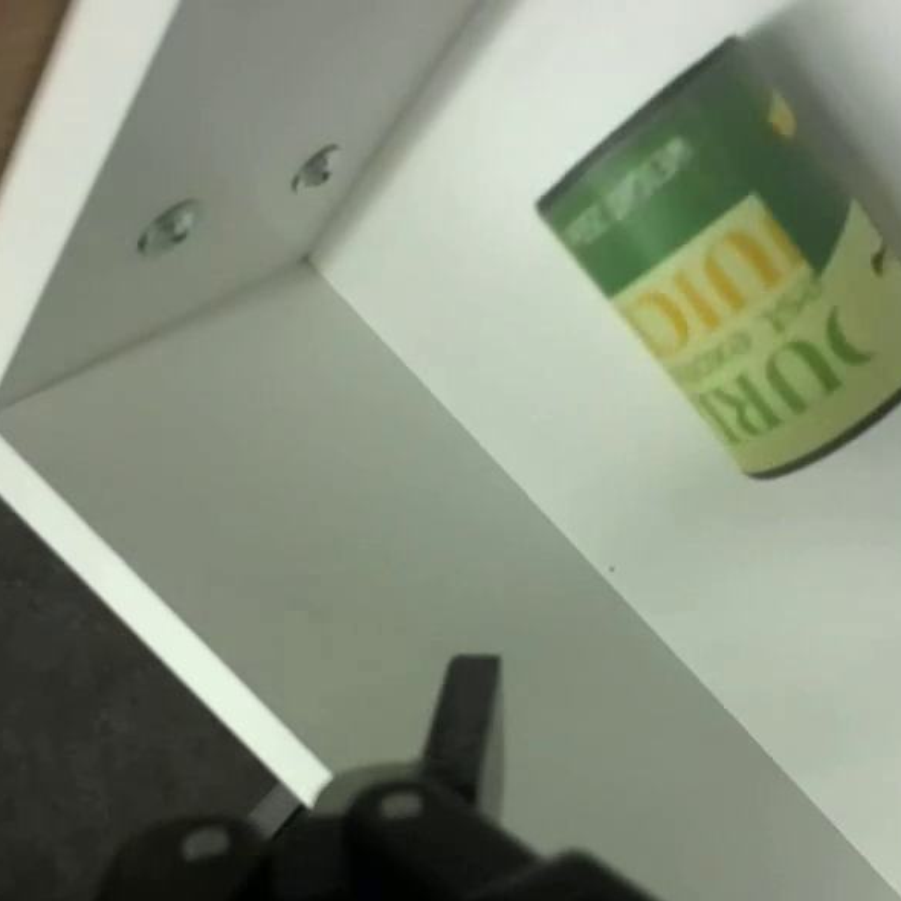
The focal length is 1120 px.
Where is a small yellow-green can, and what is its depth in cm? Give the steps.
Pixel: (745, 275)
Opposite edges: (632, 115), (866, 427)
Size in pixels = √((866 − 632)² + (427 − 115)²) = 390 px
True size ≈ 6.1 cm
Distance from the camera = focal length × true size / size in pixels = 1120 × 6.1 / 390 = 17.5 cm
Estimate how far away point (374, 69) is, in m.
0.197
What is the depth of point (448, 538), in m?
0.254
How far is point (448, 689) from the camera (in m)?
0.143
